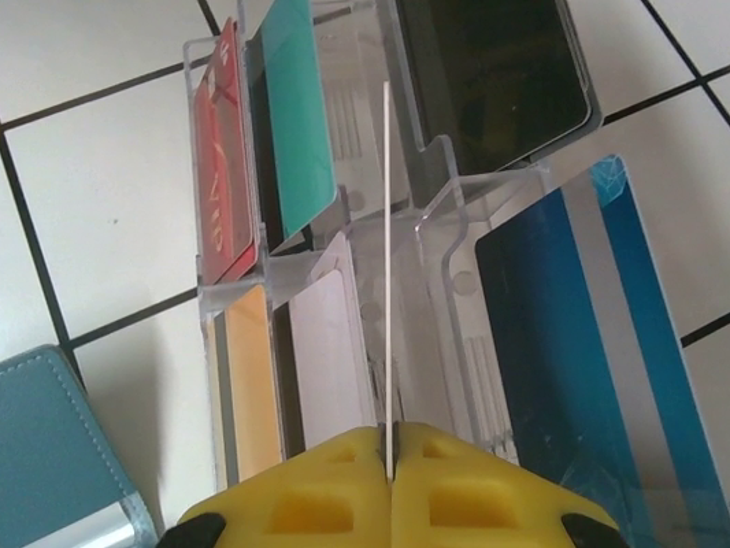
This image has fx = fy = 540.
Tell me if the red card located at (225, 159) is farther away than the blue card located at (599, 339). yes
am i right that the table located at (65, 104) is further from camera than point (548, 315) yes
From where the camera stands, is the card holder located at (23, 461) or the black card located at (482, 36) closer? the black card
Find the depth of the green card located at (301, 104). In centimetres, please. 16.4 centimetres
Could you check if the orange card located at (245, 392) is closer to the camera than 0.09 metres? no
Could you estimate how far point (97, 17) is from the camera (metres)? 0.242 metres
